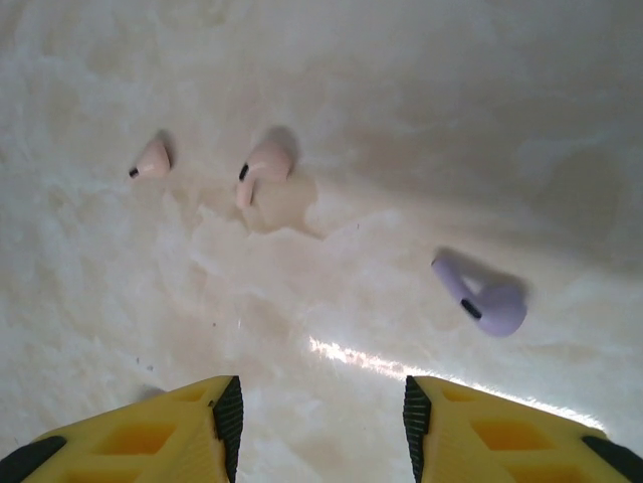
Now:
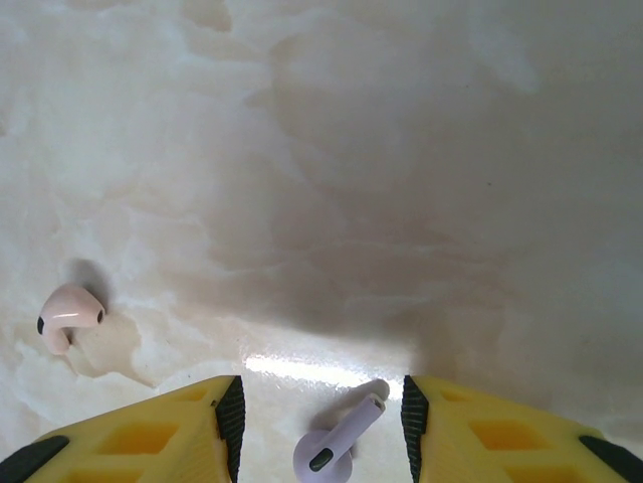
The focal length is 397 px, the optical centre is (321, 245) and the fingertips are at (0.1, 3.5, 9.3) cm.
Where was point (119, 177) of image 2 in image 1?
[323, 51]
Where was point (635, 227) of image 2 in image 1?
out of view
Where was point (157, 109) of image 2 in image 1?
out of view
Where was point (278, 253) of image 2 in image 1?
[462, 108]
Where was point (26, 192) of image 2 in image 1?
[234, 70]
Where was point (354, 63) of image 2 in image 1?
out of view
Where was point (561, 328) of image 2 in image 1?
out of view
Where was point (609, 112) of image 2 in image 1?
out of view
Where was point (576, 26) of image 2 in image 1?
out of view
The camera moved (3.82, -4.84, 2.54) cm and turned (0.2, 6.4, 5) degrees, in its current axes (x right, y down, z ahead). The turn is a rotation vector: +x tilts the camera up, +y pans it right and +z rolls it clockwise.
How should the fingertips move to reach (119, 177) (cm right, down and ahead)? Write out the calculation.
In image 1: (323, 51)
Lens distortion: small
Corrected for the turn = (323, 51) rotated by (-0.2, -6.4, -5) degrees = (262, 54)
Shift in x = 262 - 119 = 143 px
Pixels from centre = 262 - 321 = -59 px
Depth = (focal length * move right - pixels from centre * move ahead) / shift = (397 * 3.82 - (-59) * 2.54) / 143 = (1516.54 - (-149.86)) / 143 = 1666.4 / 143 = 11.7 cm
Right of the camera = (x - centre x) * depth / focal length = (119 - 321) * 11.7 / 397 = -6.0 cm
Down from the camera = (y - centre y) * depth / focal length = (177 - 245) * 11.7 / 397 = -2.0 cm
From the fingertips = (right, down, depth) - fingertips = (-6.0, -2.0, 11.7) - (0.1, 3.5, 9.3) = (-6.1, -5.5, 2.4) cm
Between the fingers? no
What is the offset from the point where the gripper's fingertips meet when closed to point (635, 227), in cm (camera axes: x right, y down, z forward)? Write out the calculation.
In image 1: out of view, so can't triangulate
Depth: about 7.8 cm
Right of the camera = (x - centre x) * depth / focal length = (635 - 321) * 7.8 / 397 = 6.2 cm
Down from the camera = (y - centre y) * depth / focal length = (227 - 245) * 7.8 / 397 = -0.4 cm
From the fingertips = (right, down, depth) - fingertips = (6.2, -0.4, 7.8) - (0.1, 3.5, 9.3) = (6.1, -3.9, -1.5) cm
Between the fingers? no
